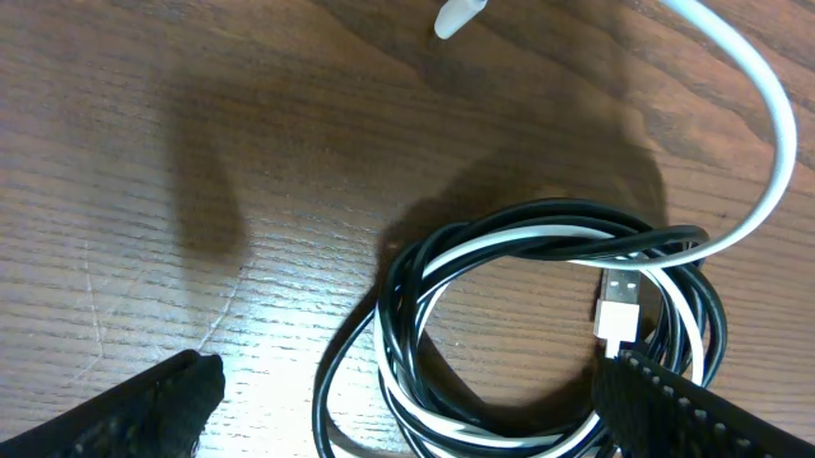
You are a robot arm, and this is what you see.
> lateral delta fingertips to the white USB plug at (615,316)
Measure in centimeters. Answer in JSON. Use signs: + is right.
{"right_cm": 7.4}
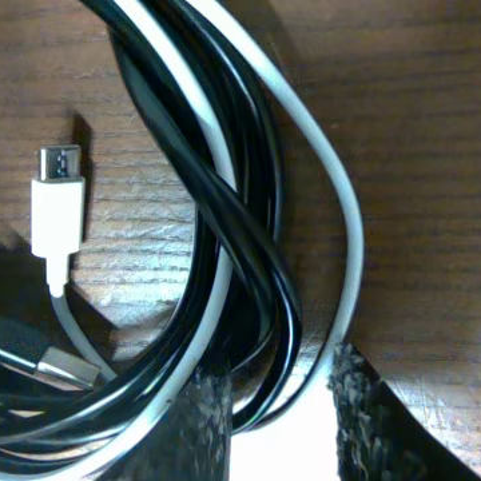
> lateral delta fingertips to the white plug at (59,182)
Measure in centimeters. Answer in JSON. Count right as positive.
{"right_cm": -4.5}
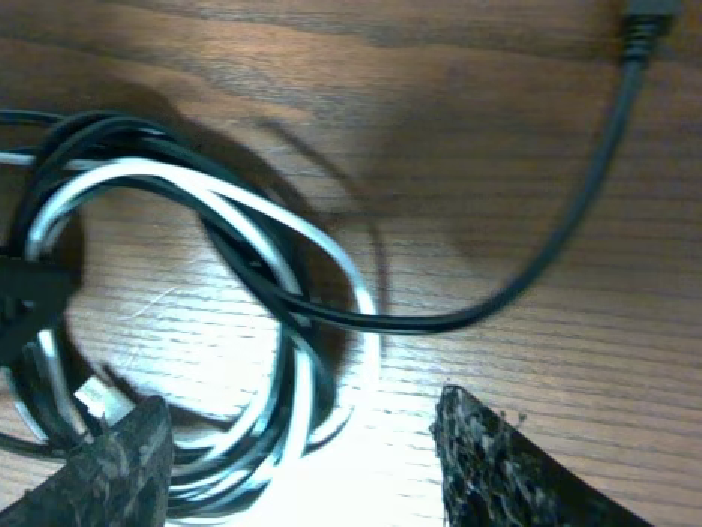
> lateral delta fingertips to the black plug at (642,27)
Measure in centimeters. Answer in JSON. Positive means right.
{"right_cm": 8.2}
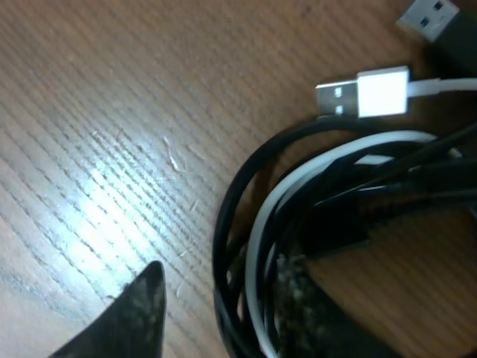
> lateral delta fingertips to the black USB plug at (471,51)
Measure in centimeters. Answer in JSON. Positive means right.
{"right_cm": 7.5}
